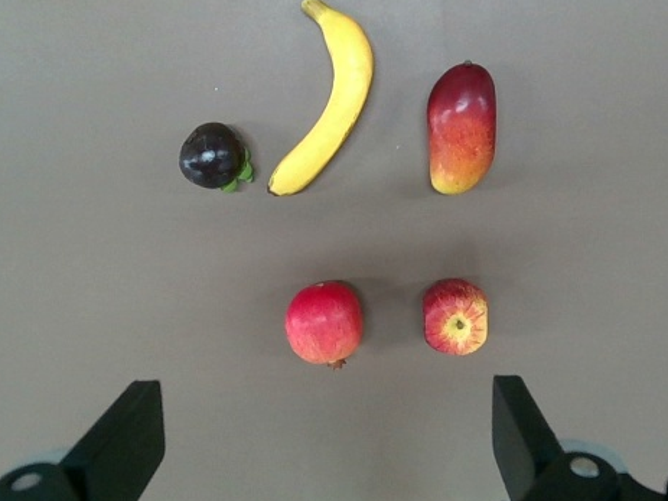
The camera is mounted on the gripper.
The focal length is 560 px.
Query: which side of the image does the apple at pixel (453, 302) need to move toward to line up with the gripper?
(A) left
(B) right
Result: A
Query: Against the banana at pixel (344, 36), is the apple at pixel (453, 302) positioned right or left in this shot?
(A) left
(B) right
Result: B
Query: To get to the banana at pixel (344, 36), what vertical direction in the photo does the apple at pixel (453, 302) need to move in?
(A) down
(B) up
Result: B
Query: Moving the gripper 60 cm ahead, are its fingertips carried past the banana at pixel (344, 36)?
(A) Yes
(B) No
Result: A
